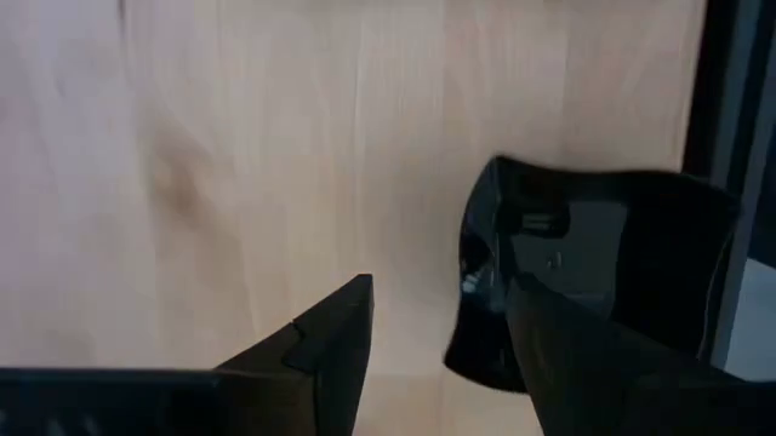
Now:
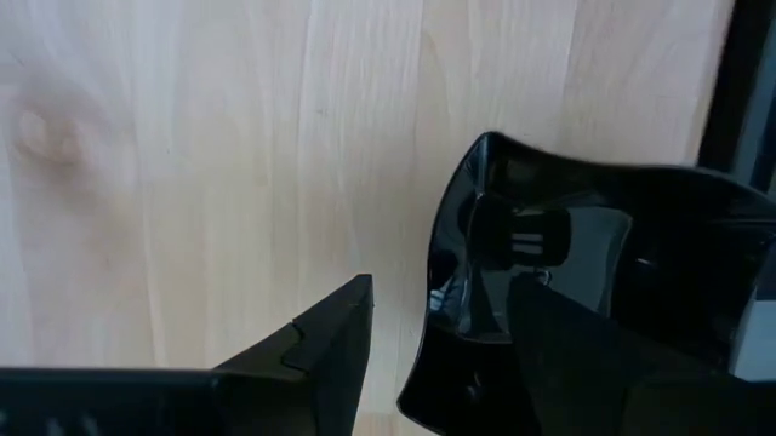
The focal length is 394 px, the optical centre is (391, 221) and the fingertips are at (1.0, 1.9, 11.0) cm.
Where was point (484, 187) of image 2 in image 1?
[500, 195]
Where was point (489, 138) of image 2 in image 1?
[499, 161]
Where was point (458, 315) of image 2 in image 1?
[489, 295]
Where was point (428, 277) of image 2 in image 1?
[461, 265]
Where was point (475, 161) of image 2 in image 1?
[491, 177]
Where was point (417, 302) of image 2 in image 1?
[453, 285]
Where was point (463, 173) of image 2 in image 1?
[483, 185]
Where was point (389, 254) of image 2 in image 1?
[429, 246]
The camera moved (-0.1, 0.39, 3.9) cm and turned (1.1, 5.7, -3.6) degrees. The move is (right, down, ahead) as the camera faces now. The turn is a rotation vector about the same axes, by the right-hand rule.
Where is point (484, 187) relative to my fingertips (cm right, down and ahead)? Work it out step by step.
Same point in image 1: (500, 195)
Lens distortion: small
Corrected for the turn = (500, 195) rotated by (-1.1, -5.7, 3.6) degrees = (460, 209)
Shift in x = 460 - 484 = -24 px
Pixels from centre = 460 - 391 = 69 px
Depth = (focal length · move right - pixels from centre · move ahead) / shift = (394 · (-0.1) - 69 · 3.9) / (-24) = (-39.4 - 269.1) / (-24) = -308.5 / (-24) = 12.9 cm
Right of the camera = (x - centre x) · depth / focal length = (484 - 391) · 12.9 / 394 = 3.0 cm
Down from the camera = (y - centre y) · depth / focal length = (187 - 221) · 12.9 / 394 = -1.1 cm
From the fingertips = (right, down, depth) - fingertips = (3.0, -1.1, 12.9) - (1.0, 1.9, 11.0) = (2.0, -3.0, 1.9) cm
Would the fingertips close on that exact spot? no
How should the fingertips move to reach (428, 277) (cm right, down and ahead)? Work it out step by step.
Same point in image 1: (461, 265)
Lens distortion: small
Corrected for the turn = (461, 265) rotated by (-1.1, -5.7, 3.6) degrees = (418, 275)
Shift in x = 418 - 428 = -10 px
Pixels from centre = 418 - 391 = 27 px
Depth = (focal length · move right - pixels from centre · move ahead) / shift = (394 · (-0.1) - 27 · 3.9) / (-10) = (-39.4 - 105.3) / (-10) = -144.7 / (-10) = 14.5 cm
Right of the camera = (x - centre x) · depth / focal length = (428 - 391) · 14.5 / 394 = 1.4 cm
Down from the camera = (y - centre y) · depth / focal length = (277 - 221) · 14.5 / 394 = 2.1 cm
From the fingertips = (right, down, depth) - fingertips = (1.4, 2.1, 14.5) - (1.0, 1.9, 11.0) = (0.4, 0.2, 3.5) cm
Would the fingertips close on that exact spot? no
